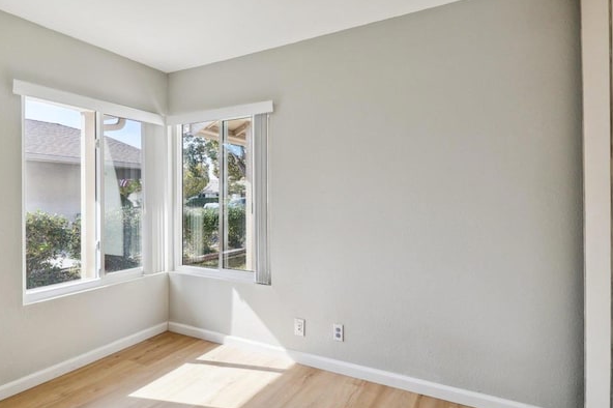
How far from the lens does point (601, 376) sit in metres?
1.86

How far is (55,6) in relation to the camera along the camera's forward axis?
2360 millimetres

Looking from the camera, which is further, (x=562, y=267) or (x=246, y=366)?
(x=246, y=366)

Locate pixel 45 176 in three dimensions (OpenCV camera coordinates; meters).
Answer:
(-1.99, -0.21, 2.70)

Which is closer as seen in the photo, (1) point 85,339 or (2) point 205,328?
(1) point 85,339

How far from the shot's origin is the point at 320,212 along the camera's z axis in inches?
111

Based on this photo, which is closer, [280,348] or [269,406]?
[269,406]

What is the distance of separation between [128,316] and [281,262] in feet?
4.97

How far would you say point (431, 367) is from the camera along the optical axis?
2436mm

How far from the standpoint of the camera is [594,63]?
1.88 metres

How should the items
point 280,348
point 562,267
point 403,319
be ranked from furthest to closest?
point 280,348
point 403,319
point 562,267

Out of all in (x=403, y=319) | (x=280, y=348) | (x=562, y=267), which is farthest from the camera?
(x=280, y=348)

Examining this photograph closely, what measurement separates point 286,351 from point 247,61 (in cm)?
251

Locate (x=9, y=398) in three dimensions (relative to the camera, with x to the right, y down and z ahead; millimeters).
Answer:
(-1989, 1302, 2362)

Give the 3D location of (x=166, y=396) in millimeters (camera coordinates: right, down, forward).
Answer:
(-956, 1309, 2413)

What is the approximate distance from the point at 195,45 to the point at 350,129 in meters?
1.48

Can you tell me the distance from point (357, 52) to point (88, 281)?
112 inches

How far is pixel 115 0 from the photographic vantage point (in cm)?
228

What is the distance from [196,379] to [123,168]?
1953 millimetres

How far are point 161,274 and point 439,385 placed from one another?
2660mm

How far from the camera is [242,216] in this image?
3293mm

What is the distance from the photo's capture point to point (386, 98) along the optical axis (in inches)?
101

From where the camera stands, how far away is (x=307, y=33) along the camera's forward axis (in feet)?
9.08
